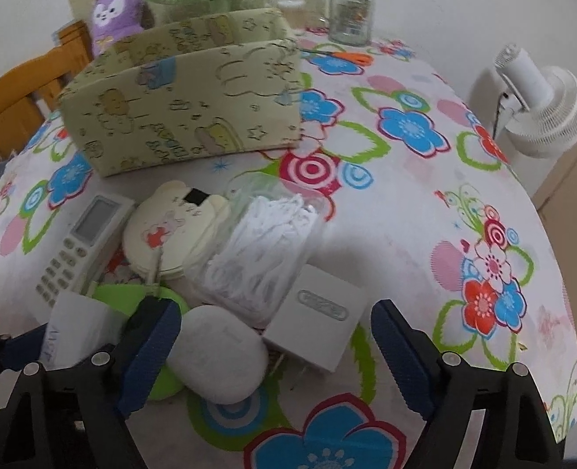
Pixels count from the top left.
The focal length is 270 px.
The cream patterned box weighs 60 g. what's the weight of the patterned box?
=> 60 g
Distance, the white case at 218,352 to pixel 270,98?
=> 167mm.
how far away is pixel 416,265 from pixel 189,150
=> 195mm.
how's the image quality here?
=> Grainy and a bit soft
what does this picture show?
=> A gripper's view of assorted small objects and a patterned box on a flower-print tablecloth.
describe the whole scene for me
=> A table with a colorful floral cloth holds a cluster of small items, including a light cordless-phone-like handset, a clear plastic pack with something white in it, and a few pale rounded objects. Dark gripper fingers reach in from the bottom edge, and a cream patterned box sits behind the items. A white fan-like object and part of a wooden chair are visible near the edges.
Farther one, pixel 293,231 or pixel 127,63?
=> Pixel 127,63.
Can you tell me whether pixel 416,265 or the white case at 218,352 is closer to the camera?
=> The white case at 218,352.
